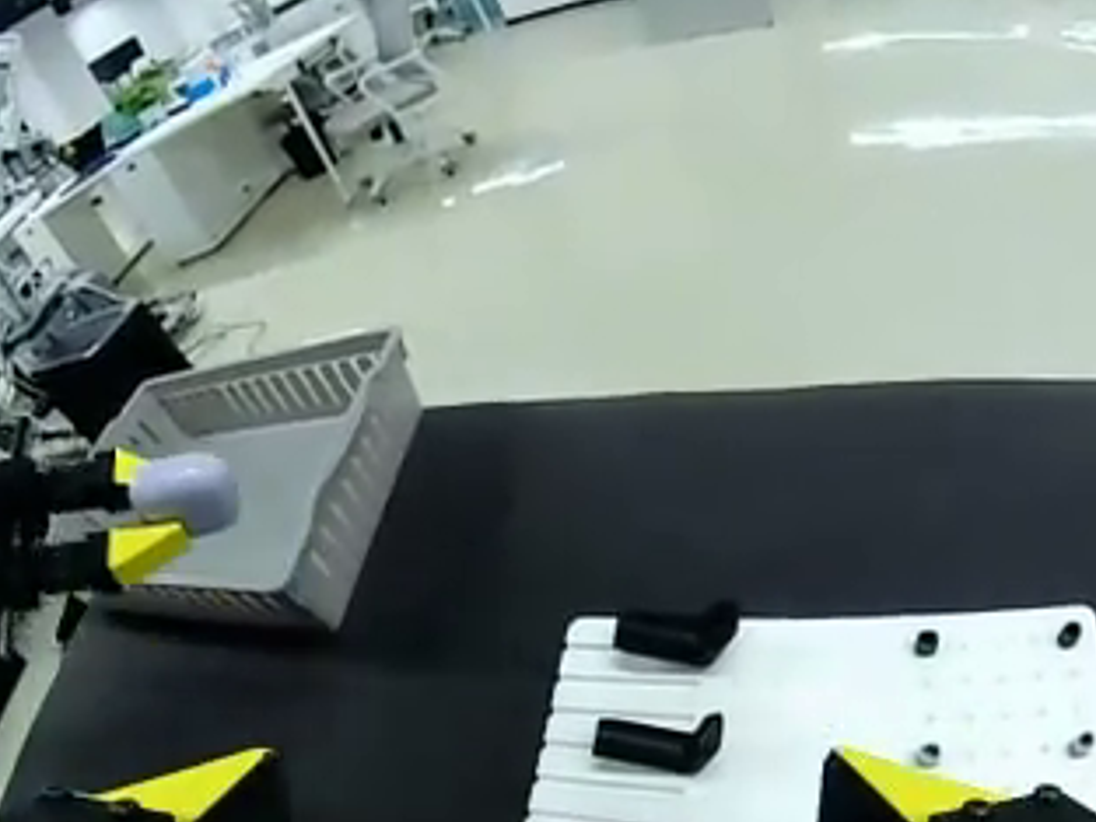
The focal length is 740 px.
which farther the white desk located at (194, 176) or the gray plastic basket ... white desk
